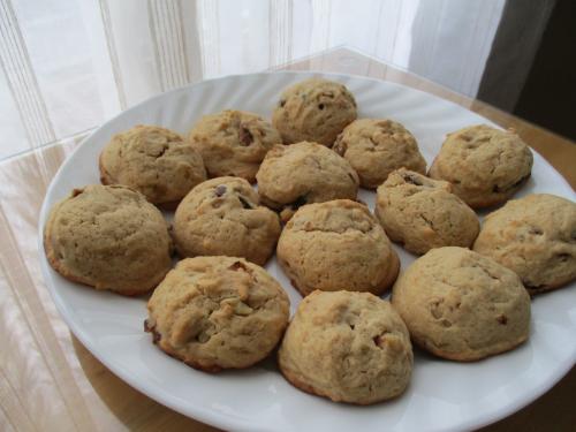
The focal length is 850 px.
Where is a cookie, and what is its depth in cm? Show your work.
Position in the image: (218, 313)
Endpoints: (149, 313), (288, 312)
Size in pixels = √((288 - 149)² + (313 - 312)²) = 139 px
Actual size ≈ 6.0 cm
Depth = focal length · actual size / size in pixels = 850 · 6.0 / 139 = 36.7 cm
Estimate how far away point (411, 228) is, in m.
0.426
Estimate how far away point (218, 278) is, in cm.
37.1
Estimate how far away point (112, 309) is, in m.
0.379
